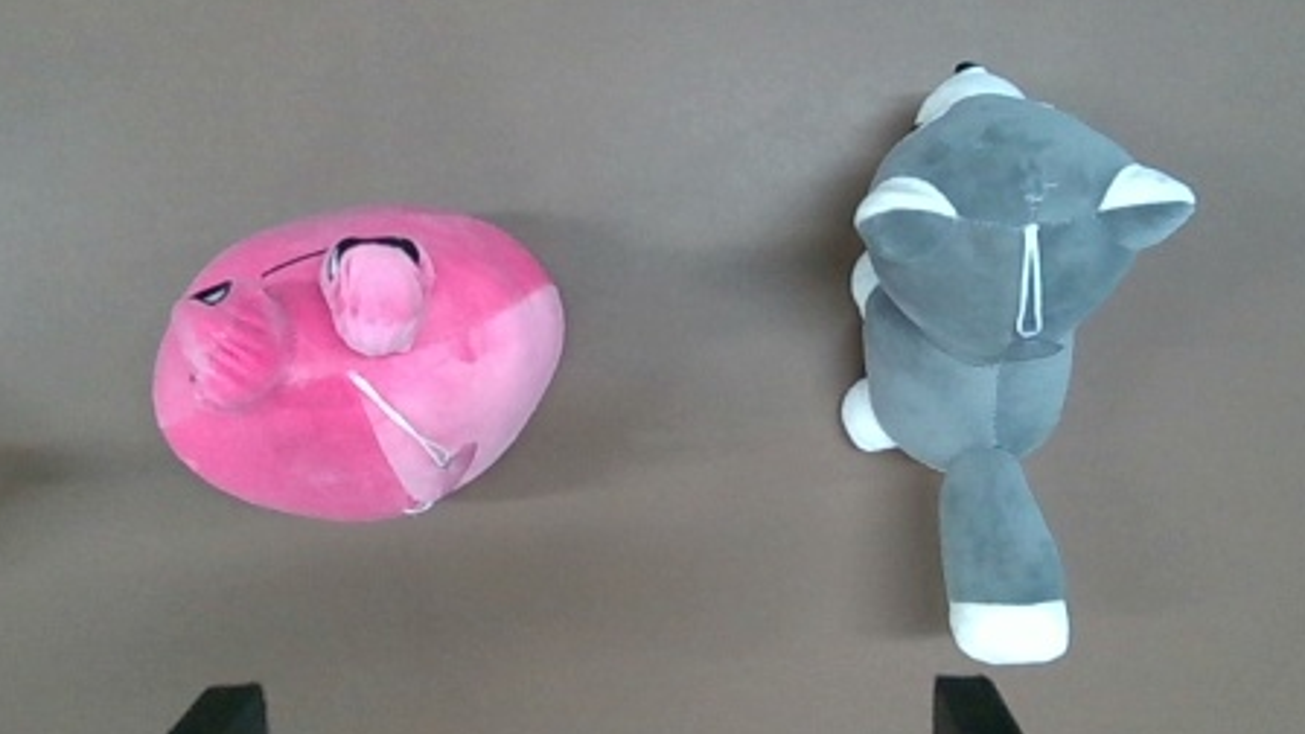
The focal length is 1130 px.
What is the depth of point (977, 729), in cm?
13.1
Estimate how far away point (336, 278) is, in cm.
42.7
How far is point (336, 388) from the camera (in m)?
0.46
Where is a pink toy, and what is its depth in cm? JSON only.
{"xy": [356, 359], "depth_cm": 45.4}
